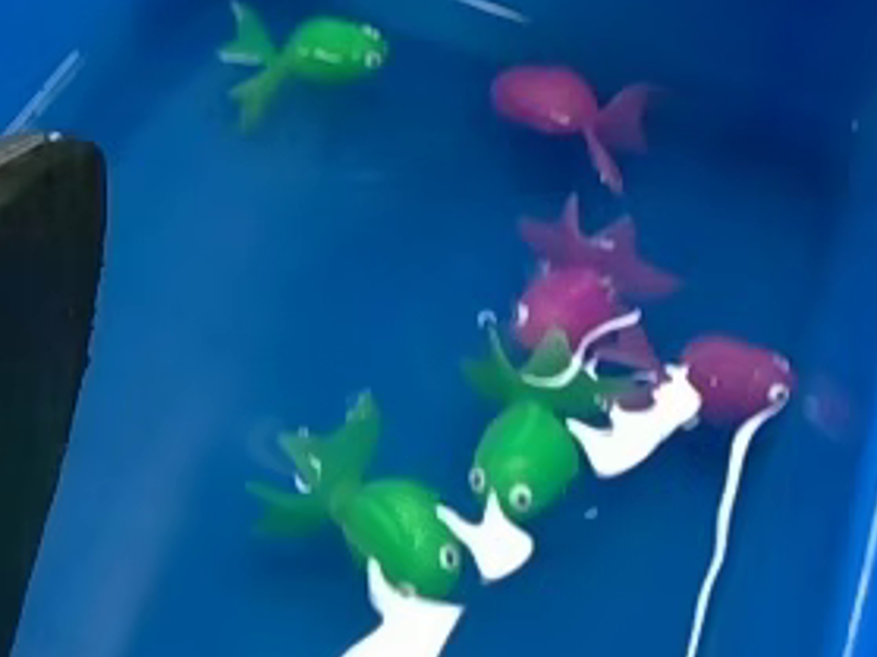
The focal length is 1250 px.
Is the measured width of the toy fish at 526,460 below 2 inches?
(A) No
(B) Yes
Answer:
B
Seen from the wrist camera, is moving the toy fish at 526,460 toward the green fish at 388,517 a move to the right or to the left?
(A) left
(B) right
Answer:
A
